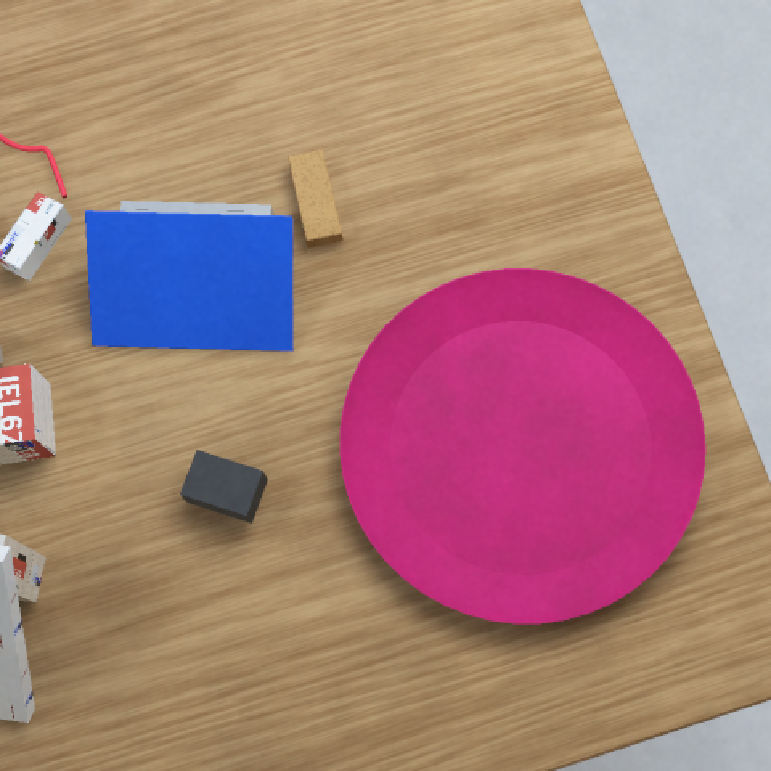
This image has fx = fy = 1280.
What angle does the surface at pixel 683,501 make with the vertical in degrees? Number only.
63

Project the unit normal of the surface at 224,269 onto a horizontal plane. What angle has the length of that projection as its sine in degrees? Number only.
33

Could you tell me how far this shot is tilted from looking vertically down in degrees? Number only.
16

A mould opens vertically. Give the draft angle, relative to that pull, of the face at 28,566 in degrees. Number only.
0

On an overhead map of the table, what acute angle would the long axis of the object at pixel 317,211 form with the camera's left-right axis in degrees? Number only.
78

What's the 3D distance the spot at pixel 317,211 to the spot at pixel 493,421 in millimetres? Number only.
200

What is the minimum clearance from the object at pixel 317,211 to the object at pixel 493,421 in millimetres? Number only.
75

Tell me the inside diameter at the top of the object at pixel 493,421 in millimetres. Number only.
247

